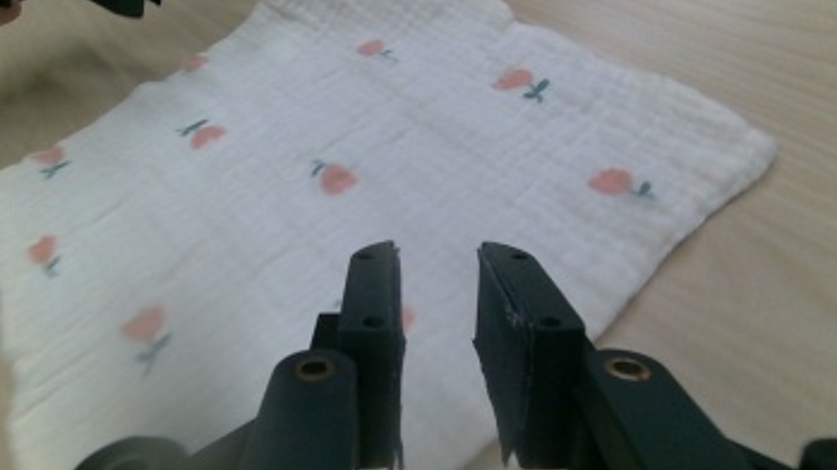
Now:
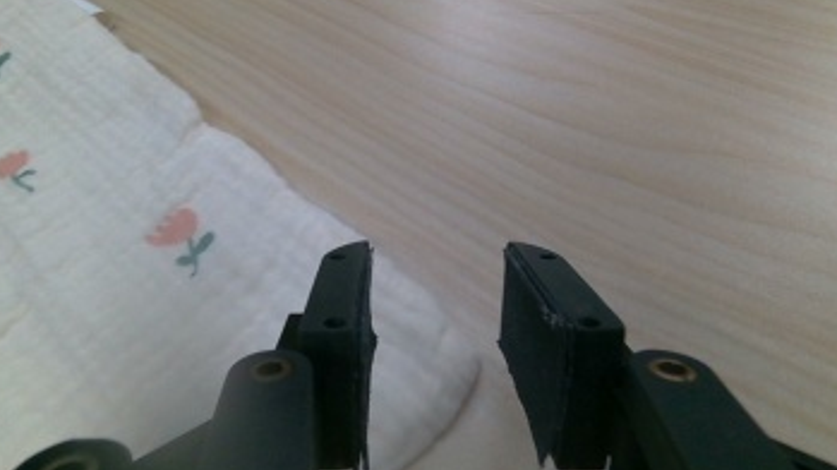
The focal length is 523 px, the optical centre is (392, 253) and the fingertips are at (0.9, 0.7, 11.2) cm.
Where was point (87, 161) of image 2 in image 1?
[429, 47]
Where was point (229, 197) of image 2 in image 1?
[551, 63]
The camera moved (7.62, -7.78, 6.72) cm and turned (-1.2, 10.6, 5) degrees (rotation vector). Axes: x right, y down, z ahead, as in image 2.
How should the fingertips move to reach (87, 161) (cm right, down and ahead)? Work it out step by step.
Same point in image 1: (429, 47)
Lens distortion: small
Corrected for the turn = (429, 47) rotated by (1.2, -10.6, -5) degrees = (313, 34)
Shift in x = 313 - 87 = 226 px
Pixels from centre = 313 - 392 = -79 px
Depth = (focal length * move right - pixels from centre * move ahead) / shift = (523 * 7.62 - (-79) * 6.72) / 226 = (3985.26 - (-530.88)) / 226 = 4516.14 / 226 = 20.0 cm
Right of the camera = (x - centre x) * depth / focal length = (87 - 392) * 20.0 / 523 = -11.7 cm
Down from the camera = (y - centre y) * depth / focal length = (161 - 253) * 20.0 / 523 = -3.5 cm
Offset = (right, down, depth) - fingertips = (-11.7, -3.5, 20.0) - (0.9, 0.7, 11.2) = (-12.6, -4.2, 8.8) cm
Would closing now pinch that exact spot? no
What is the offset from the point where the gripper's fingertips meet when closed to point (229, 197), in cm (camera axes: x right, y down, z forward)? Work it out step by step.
Same point in image 1: (551, 63)
Lens distortion: small
Corrected for the turn = (551, 63) rotated by (1.2, -10.6, -5) degrees = (434, 49)
Shift in x = 434 - 229 = 205 px
Pixels from centre = 434 - 392 = 42 px
Depth = (focal length * move right - pixels from centre * move ahead) / shift = (523 * 7.62 - 42 * 6.72) / 205 = (3985.26 - 282.24) / 205 = 3703.02 / 205 = 18.1 cm
Right of the camera = (x - centre x) * depth / focal length = (229 - 392) * 18.1 / 523 = -5.6 cm
Down from the camera = (y - centre y) * depth / focal length = (197 - 253) * 18.1 / 523 = -1.9 cm
Offset = (right, down, depth) - fingertips = (-5.6, -1.9, 18.1) - (0.9, 0.7, 11.2) = (-6.5, -2.6, 6.9) cm
Would closing now pinch that exact spot? no
